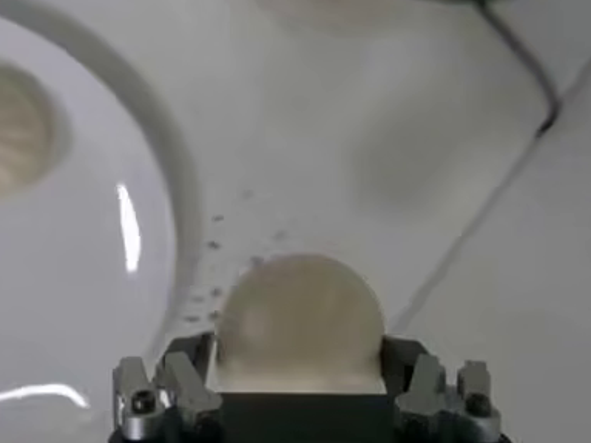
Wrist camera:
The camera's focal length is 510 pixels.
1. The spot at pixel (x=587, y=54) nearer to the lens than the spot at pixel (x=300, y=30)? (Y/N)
N
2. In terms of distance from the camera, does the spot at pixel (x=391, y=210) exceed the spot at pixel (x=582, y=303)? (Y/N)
N
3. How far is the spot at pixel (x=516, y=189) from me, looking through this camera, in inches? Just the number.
20
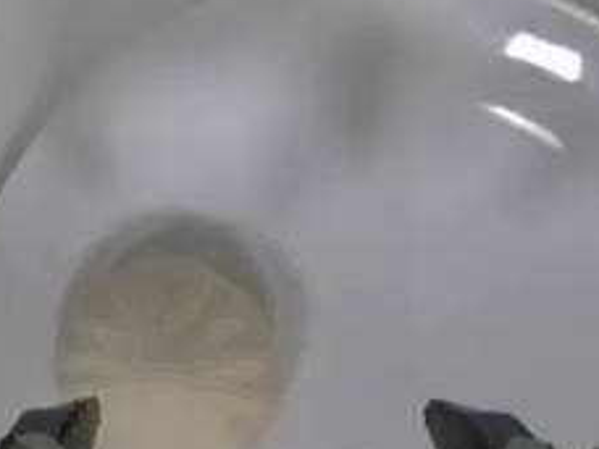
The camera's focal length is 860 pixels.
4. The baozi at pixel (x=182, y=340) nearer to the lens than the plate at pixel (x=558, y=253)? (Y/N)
Y
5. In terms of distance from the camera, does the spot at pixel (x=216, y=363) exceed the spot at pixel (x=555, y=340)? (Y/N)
N
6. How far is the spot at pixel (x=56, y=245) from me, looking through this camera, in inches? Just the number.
12
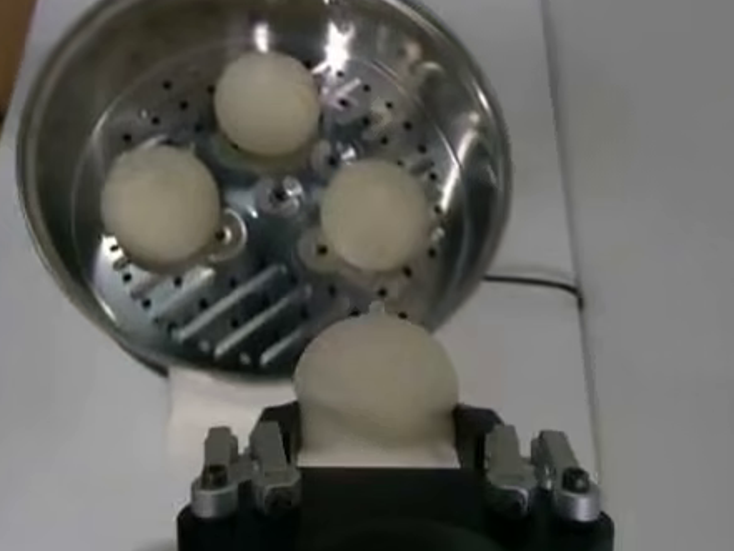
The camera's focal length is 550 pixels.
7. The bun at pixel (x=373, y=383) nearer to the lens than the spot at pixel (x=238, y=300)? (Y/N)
Y
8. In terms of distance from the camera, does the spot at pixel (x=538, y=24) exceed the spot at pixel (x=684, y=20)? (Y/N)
Y
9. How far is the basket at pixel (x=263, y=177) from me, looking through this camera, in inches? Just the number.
16
